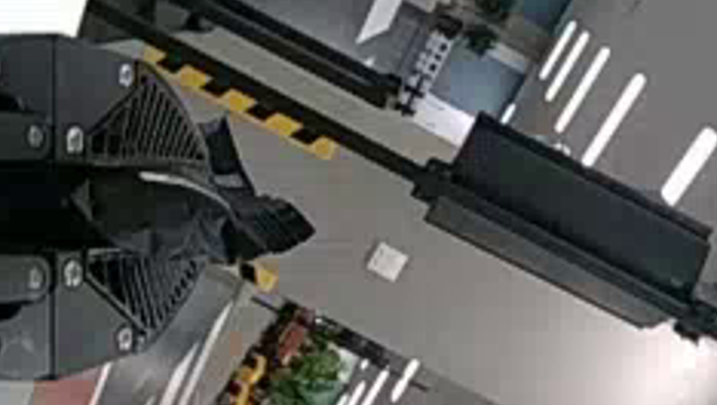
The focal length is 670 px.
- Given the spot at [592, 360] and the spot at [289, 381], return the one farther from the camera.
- The spot at [289, 381], I'd say.
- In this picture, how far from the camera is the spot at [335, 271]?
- Its depth is about 2.59 metres.
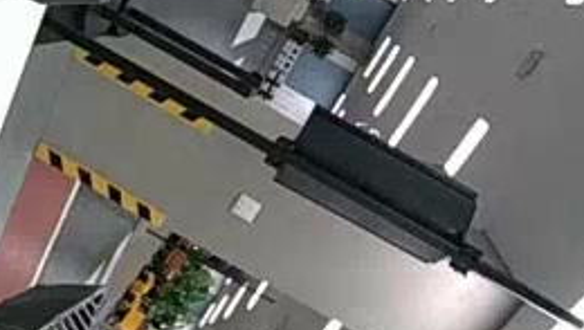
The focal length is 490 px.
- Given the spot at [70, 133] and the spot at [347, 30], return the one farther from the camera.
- The spot at [347, 30], I'd say.
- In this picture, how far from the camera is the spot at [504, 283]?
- Its depth is about 1.73 metres.
